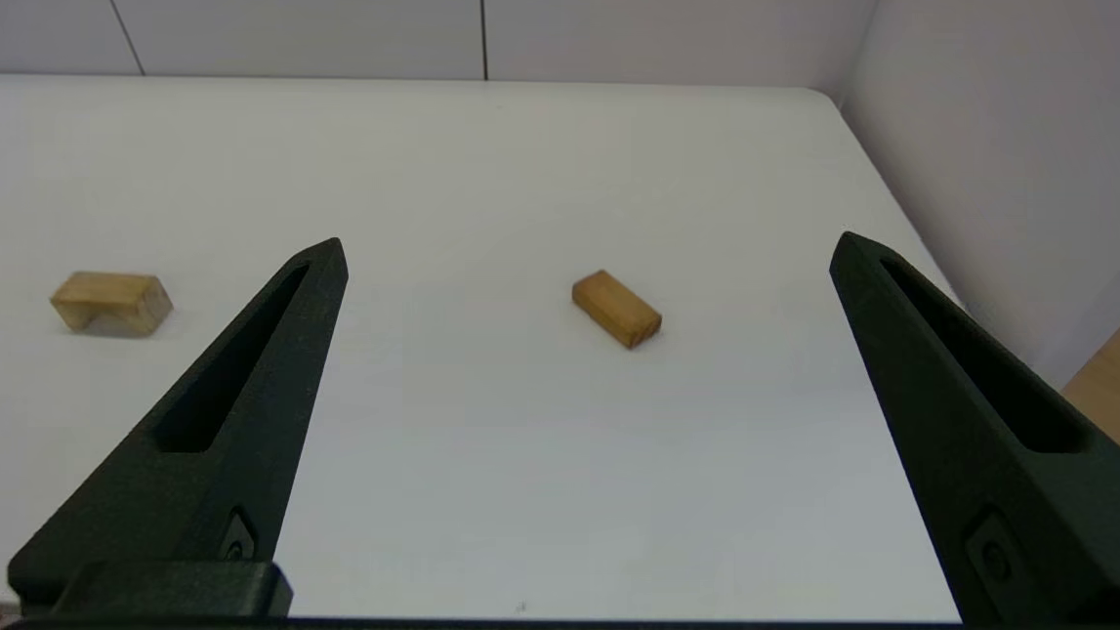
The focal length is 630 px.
[INFO] the rectangular block at (616, 310) longest dimension (cm): 6.2
[INFO] required jaw opening for the rectangular block at (616, 310) (cm): 3.2
[INFO] the rectangular block at (616, 310) range from camera (cm): 40.9
